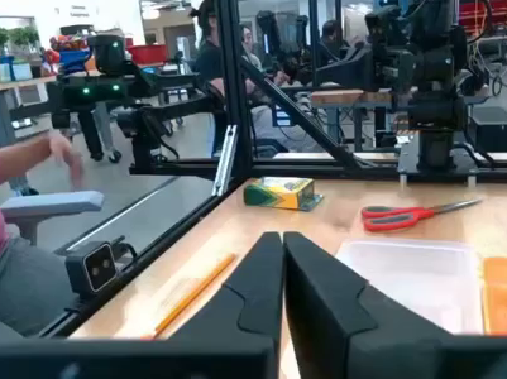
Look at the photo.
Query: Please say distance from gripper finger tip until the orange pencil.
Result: 346 millimetres
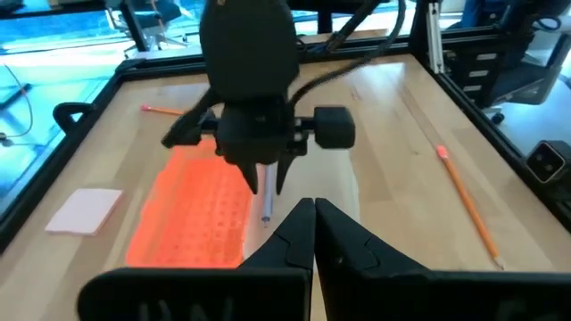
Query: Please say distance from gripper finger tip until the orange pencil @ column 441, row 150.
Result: 419 millimetres
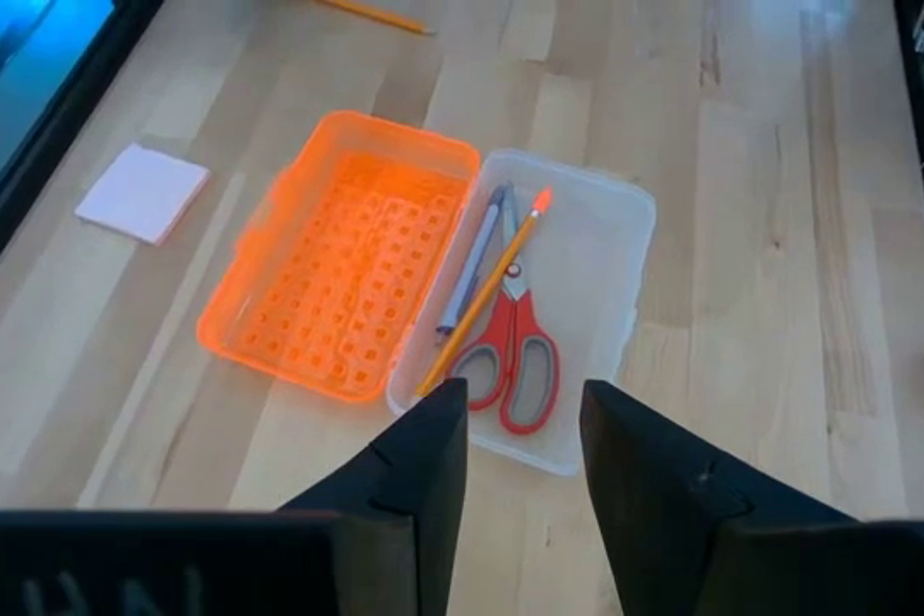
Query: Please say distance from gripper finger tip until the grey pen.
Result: 294 millimetres
